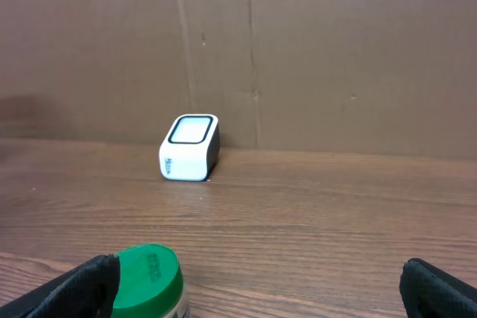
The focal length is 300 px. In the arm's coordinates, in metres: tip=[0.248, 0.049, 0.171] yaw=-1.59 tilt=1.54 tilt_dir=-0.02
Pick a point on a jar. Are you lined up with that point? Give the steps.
Jar: pixel (150, 283)
Going straight down, the gripper lands: below the picture
Offset right in the picture ≈ -0.090 m
Offset up in the picture ≈ 0.089 m
Picture right, in the arm's axes = (cos(yaw), sin(yaw)) = (cos(-1.59), sin(-1.59)) = (-0.019, -1.000)
Picture up, in the arm's axes = (-sin(yaw), cos(yaw)) = (1.000, -0.019)
Move = offset right × picture right + offset up × picture up = -0.090 × (-0.019, -1.000) + 0.089 × (1.000, -0.019) = (0.091, 0.088) m
Goal = tip + move = (0.248, 0.049) + (0.091, 0.088) = (0.339, 0.137) m
Distance to move = √(0.091² + 0.088²) = 0.127 m
Lined up (within 0.02 m)? 0.127 ≥ 0.02, so no
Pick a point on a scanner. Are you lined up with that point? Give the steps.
Scanner: pixel (191, 148)
Going straight down, the gripper lands: below the picture
Offset right in the picture ≈ -0.128 m
Offset up in the picture ≈ 0.401 m
Picture right, in the arm's axes = (cos(yaw), sin(yaw)) = (cos(-1.59), sin(-1.59)) = (-0.019, -1.000)
Picture up, in the arm's axes = (-sin(yaw), cos(yaw)) = (1.000, -0.019)
Move = offset right × picture right + offset up × picture up = -0.128 × (-0.019, -1.000) + 0.401 × (1.000, -0.019) = (0.403, 0.120) m
Goal = tip + move = (0.248, 0.049) + (0.403, 0.120) = (0.651, 0.169) m
Distance to move = √(0.403² + 0.120²) = 0.420 m
Lined up (within 0.02 m)? 0.420 ≥ 0.02, so no
